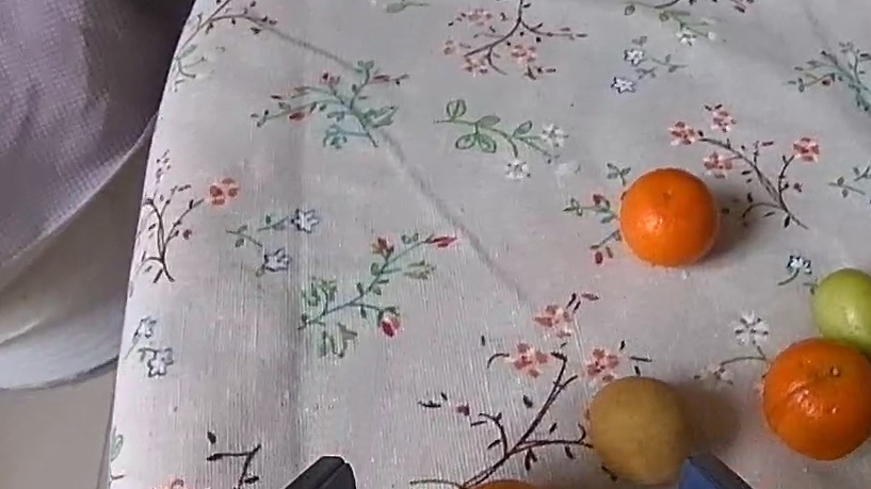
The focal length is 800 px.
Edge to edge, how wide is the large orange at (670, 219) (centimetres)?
3.0 cm
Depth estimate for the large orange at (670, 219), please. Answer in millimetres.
229 mm
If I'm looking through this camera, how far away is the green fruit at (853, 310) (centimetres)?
21.7 cm
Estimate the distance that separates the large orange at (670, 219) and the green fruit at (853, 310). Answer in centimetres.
6.0 cm
